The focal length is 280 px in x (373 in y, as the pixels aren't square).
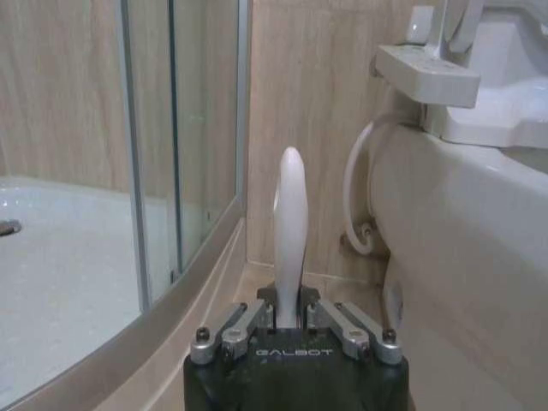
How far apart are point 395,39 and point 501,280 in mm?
596

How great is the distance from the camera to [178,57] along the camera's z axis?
19.16 inches

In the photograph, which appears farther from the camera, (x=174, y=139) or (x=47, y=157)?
(x=47, y=157)

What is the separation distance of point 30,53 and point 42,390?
0.909 meters

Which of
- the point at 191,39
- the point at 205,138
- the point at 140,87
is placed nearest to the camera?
the point at 140,87

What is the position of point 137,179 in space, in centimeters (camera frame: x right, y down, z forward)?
(-20.7, -3.3, 41.3)

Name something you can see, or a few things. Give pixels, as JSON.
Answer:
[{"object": "toilet brush", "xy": [290, 231]}]

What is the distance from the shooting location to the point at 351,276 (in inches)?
35.36

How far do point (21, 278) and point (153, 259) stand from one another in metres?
0.445

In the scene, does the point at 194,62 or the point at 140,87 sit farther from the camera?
the point at 194,62

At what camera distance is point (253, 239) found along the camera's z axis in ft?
2.983

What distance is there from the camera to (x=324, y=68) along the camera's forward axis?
778mm

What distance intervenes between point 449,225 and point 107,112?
95.2cm

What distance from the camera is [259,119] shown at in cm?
84.0

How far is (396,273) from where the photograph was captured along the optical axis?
2.415ft

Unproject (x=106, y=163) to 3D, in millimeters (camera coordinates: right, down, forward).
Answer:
(-559, -114, 911)

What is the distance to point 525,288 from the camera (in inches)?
10.67

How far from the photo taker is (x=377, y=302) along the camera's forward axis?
832 mm
